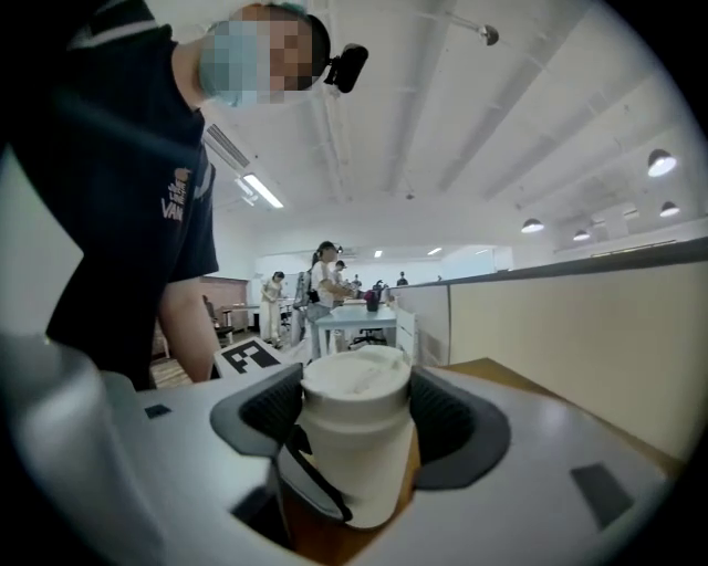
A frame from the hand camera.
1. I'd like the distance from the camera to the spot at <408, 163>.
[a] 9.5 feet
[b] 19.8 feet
a
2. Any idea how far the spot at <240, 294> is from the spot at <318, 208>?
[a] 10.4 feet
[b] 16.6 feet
a
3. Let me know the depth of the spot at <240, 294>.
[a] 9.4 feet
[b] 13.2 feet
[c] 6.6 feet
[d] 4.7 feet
b
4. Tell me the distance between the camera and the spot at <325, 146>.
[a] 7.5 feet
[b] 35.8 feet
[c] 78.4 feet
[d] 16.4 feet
a
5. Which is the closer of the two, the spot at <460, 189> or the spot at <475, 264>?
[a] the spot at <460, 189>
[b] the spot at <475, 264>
a
